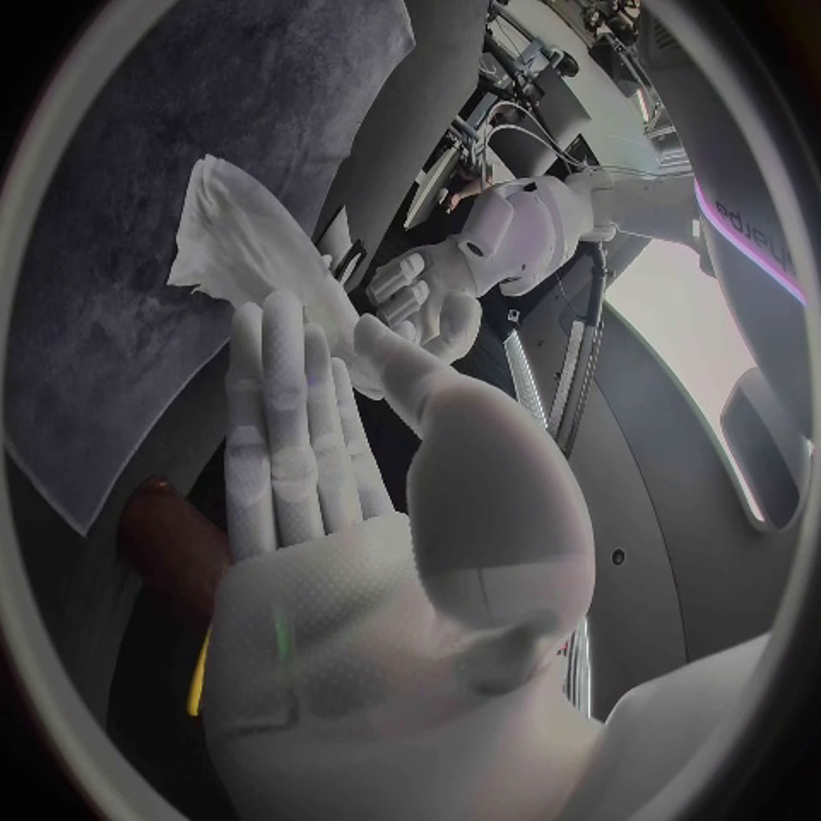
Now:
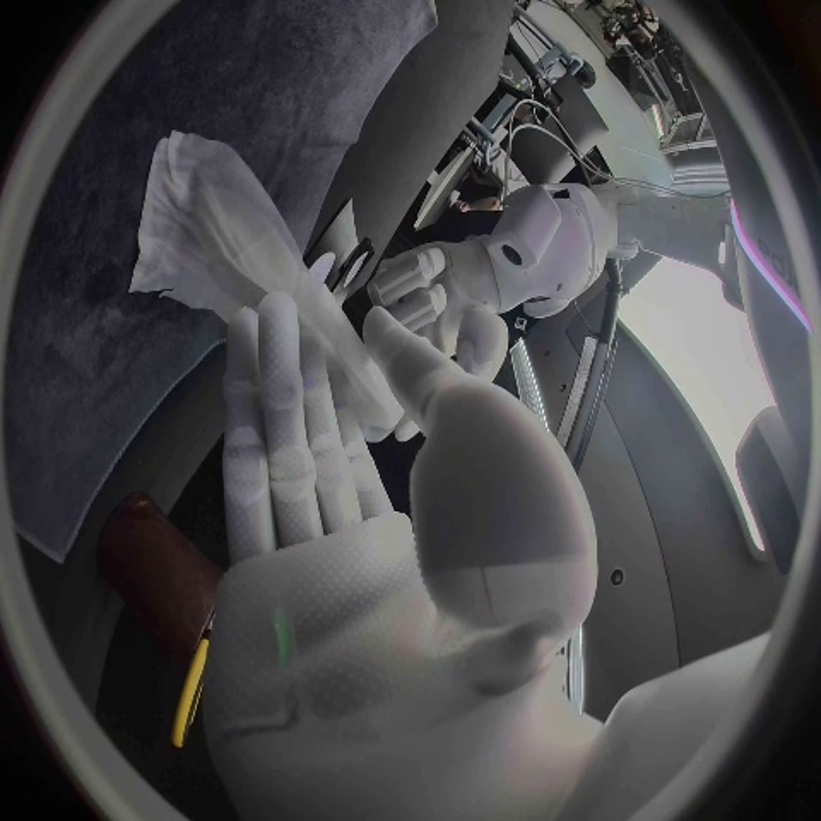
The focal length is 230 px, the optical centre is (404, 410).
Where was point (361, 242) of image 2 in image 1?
[354, 243]
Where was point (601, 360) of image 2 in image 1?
[589, 341]
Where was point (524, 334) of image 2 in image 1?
[517, 326]
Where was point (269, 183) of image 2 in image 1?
[279, 197]
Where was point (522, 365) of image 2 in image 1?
[517, 357]
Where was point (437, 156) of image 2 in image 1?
[423, 157]
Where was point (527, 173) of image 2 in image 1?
[512, 166]
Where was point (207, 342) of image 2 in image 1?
[225, 335]
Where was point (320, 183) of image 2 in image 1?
[319, 194]
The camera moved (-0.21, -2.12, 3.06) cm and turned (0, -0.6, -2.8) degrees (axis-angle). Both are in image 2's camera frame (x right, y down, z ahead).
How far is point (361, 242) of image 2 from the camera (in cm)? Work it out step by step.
Match in image 1: (354, 243)
Lens distortion: too large to triangulate
Depth ≈ 39.9 cm
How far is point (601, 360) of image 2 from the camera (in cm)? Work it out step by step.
Match in image 1: (589, 341)
Lens distortion: too large to triangulate
Depth ≈ 57.2 cm
